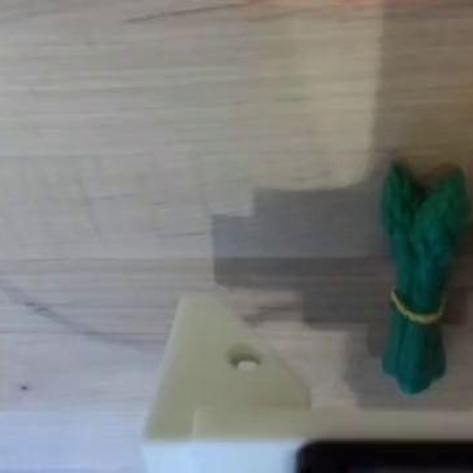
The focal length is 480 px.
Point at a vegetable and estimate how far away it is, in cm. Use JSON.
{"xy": [419, 275], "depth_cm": 17.7}
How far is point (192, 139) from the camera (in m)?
0.18
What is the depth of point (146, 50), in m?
0.17
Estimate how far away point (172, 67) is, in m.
0.17
